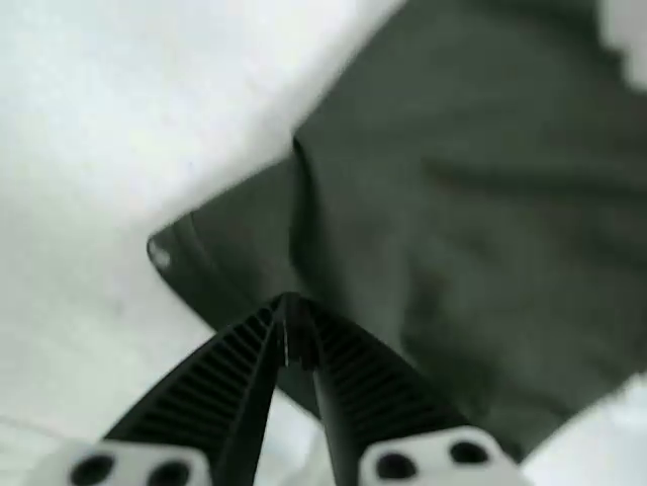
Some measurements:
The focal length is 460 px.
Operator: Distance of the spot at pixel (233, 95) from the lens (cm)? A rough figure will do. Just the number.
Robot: 14
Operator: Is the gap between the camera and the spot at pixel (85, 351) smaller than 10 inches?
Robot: Yes
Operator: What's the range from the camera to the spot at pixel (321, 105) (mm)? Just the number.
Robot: 134
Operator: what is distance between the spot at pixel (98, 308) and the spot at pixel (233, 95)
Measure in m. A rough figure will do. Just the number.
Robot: 0.09
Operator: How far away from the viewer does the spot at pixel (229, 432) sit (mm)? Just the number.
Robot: 83
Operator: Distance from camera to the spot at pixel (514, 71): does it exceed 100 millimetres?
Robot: Yes
